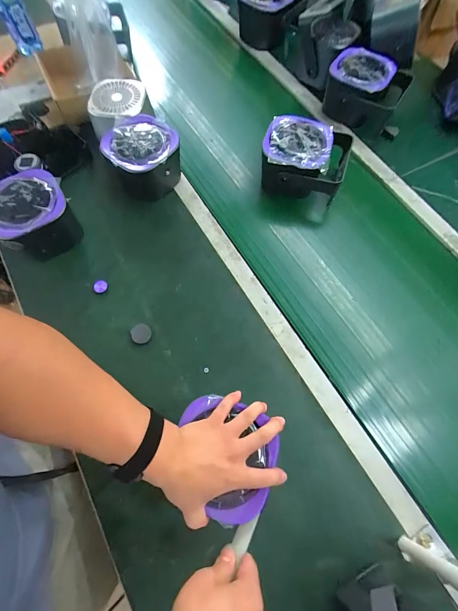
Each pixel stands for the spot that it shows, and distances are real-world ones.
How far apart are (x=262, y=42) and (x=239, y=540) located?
1.29m

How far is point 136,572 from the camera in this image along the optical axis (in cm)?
44.9

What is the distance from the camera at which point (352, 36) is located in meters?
0.79

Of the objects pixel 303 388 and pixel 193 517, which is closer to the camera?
pixel 193 517

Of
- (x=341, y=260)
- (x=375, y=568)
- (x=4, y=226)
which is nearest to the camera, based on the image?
(x=375, y=568)

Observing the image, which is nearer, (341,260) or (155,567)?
(155,567)

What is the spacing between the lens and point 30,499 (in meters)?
0.41

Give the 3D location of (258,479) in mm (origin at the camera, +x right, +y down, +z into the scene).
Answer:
(37, 217, 367)

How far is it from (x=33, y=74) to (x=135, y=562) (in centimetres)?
111.9

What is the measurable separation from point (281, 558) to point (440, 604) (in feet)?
0.72

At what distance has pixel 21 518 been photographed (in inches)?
14.57

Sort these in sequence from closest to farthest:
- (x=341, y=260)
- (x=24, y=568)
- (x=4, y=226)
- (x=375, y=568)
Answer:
(x=24, y=568)
(x=375, y=568)
(x=4, y=226)
(x=341, y=260)

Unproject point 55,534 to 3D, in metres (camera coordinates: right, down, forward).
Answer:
(-0.268, 0.354, 0.454)

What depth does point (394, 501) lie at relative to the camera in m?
0.47

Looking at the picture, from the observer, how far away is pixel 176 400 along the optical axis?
1.711 ft

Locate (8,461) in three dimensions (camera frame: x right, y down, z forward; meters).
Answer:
(-0.338, 0.238, 0.449)

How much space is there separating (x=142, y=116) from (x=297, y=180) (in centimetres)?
34.5

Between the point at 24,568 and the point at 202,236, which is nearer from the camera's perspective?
the point at 24,568

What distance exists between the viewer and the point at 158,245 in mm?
624

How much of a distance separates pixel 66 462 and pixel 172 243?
1.506 feet

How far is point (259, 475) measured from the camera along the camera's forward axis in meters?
0.37

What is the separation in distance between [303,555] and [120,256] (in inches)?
24.27

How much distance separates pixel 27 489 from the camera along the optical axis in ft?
1.37
